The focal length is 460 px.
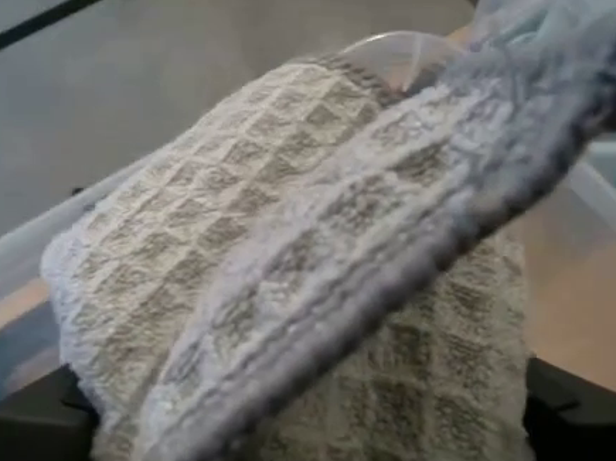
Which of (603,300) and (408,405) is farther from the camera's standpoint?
(603,300)

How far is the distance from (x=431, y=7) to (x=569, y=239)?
150.8cm

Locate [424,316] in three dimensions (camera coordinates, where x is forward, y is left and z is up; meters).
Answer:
(0.071, -0.017, -0.013)

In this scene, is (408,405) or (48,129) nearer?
(408,405)

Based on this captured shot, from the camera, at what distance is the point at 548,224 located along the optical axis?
32.2 centimetres

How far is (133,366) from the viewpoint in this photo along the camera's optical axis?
0.07 m

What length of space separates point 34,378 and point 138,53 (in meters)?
1.42

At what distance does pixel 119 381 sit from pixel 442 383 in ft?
0.15

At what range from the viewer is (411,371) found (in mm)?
69

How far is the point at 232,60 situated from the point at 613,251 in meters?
1.35

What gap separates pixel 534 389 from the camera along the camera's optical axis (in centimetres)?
6.7

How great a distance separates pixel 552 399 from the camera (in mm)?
64

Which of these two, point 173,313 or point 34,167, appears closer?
point 173,313

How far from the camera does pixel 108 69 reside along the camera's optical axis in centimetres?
142.7

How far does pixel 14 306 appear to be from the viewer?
0.914ft

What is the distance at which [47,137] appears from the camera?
131.7cm

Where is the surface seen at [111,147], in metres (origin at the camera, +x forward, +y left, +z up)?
(1.314, 0.586, 0.247)

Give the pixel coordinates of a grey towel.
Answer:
(295, 267)
